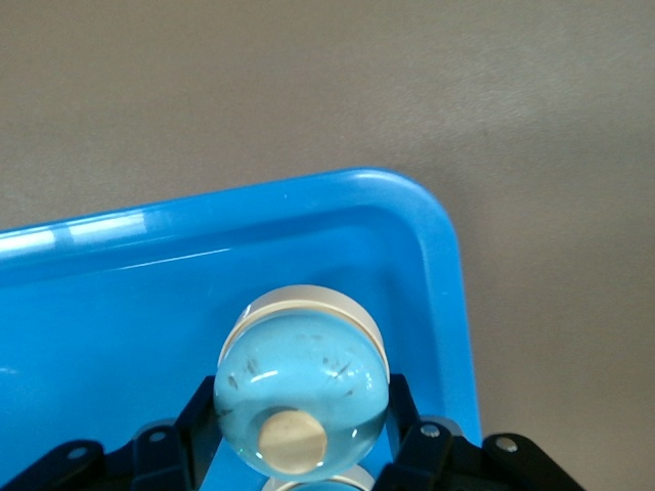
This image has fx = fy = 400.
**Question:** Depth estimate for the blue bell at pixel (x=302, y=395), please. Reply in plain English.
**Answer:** Its depth is about 11.3 cm.

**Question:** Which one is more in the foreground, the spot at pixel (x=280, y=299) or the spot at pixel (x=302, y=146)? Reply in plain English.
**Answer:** The spot at pixel (x=280, y=299) sits closer.

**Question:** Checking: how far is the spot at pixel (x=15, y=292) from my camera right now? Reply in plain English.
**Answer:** 17.5 cm or so.

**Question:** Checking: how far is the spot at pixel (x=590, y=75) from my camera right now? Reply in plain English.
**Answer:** Looks like 17.3 cm.

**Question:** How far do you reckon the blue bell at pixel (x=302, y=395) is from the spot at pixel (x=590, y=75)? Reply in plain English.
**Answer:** Close to 18.1 cm.

